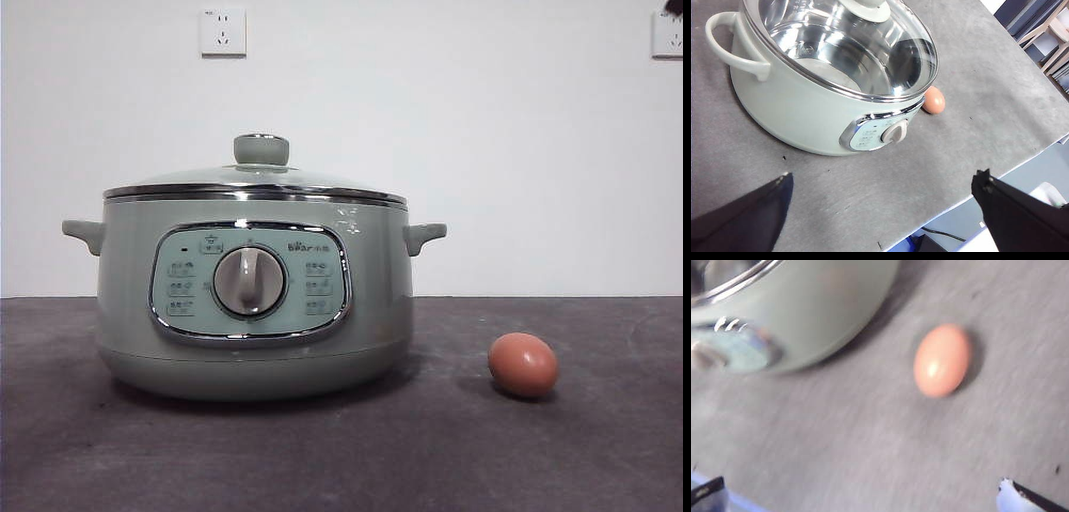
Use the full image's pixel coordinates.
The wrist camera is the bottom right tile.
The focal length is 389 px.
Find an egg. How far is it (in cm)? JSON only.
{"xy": [943, 360], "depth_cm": 30.6}
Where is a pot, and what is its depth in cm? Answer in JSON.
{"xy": [772, 302], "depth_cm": 28.8}
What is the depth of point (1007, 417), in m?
0.310
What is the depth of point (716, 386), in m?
0.447
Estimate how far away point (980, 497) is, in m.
0.300
